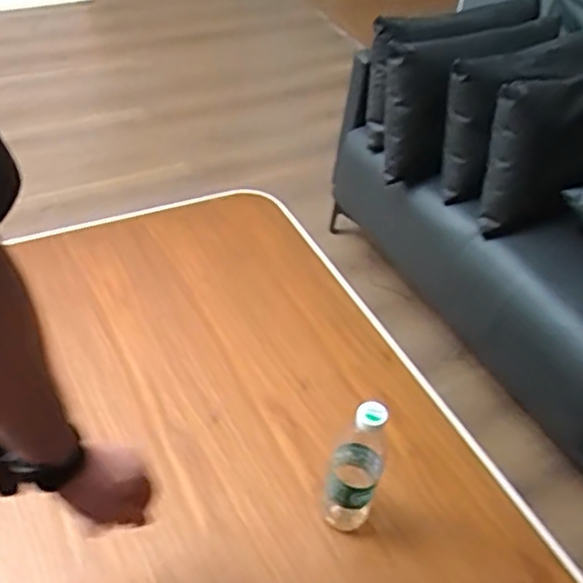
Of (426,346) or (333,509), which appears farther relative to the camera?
(426,346)

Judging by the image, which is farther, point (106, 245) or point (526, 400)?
point (526, 400)

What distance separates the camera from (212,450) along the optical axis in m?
0.972

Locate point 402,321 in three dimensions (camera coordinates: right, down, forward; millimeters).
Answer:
(335, 89, 2054)

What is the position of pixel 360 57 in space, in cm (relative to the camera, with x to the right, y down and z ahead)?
(18.6, -63.4, 185.1)

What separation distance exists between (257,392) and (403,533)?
303 millimetres

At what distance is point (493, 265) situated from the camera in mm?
1606

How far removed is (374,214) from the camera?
1.895 m

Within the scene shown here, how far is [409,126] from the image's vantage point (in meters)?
1.666

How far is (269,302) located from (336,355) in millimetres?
165

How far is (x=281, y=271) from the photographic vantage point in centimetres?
127.1

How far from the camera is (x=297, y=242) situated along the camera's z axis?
135.6 centimetres

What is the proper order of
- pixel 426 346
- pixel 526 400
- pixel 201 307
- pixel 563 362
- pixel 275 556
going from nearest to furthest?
pixel 275 556 < pixel 201 307 < pixel 563 362 < pixel 526 400 < pixel 426 346

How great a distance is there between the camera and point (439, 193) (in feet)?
5.527

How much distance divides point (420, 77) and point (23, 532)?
1.264 metres

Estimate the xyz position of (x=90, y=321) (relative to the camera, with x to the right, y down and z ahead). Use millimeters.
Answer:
(-338, 50, 1132)

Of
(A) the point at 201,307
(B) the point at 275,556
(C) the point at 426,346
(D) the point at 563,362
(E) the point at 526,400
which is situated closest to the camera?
(B) the point at 275,556

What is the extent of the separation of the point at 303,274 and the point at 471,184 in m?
0.573

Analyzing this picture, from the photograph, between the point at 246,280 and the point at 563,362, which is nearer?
the point at 246,280

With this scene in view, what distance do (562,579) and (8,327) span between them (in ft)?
2.525

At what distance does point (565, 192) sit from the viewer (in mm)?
1523

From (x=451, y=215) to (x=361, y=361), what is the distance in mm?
685

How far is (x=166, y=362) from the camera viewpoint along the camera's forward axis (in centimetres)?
108.6
